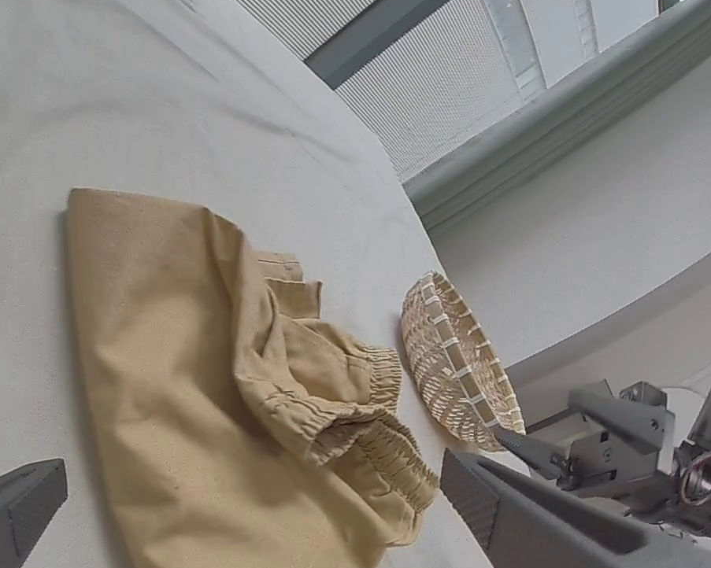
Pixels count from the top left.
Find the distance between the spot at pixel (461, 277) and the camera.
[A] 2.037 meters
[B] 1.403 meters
[A] 2.037 meters
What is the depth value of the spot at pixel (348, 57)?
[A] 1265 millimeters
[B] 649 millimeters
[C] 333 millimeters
[A] 1265 millimeters
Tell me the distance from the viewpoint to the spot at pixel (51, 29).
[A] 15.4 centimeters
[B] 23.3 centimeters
[B] 23.3 centimeters
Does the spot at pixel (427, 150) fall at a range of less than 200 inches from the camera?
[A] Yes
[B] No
[A] Yes
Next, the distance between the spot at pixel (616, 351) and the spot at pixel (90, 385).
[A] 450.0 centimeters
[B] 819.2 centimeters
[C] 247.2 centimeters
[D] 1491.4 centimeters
[C] 247.2 centimeters
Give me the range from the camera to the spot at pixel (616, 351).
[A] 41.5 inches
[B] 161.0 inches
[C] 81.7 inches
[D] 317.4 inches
[C] 81.7 inches
